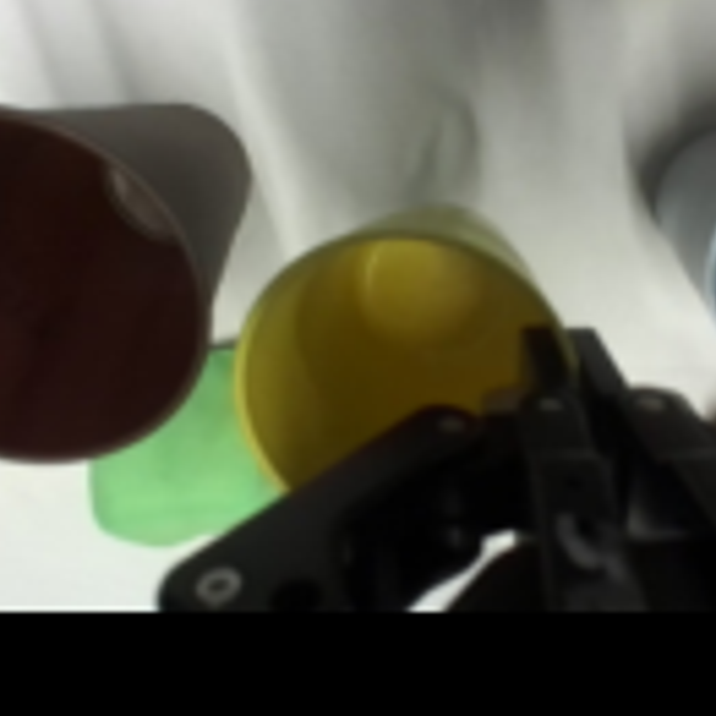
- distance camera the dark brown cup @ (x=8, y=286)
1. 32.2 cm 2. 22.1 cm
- 2. 22.1 cm
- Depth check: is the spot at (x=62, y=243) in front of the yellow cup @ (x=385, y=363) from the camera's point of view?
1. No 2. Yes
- 1. No
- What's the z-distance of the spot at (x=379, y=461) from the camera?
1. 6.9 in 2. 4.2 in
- 2. 4.2 in
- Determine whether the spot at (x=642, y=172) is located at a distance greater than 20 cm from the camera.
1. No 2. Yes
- 2. Yes
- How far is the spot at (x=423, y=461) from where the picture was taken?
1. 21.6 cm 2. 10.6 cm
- 2. 10.6 cm
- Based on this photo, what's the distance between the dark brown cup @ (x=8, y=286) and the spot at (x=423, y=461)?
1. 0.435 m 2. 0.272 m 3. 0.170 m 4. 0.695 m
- 3. 0.170 m
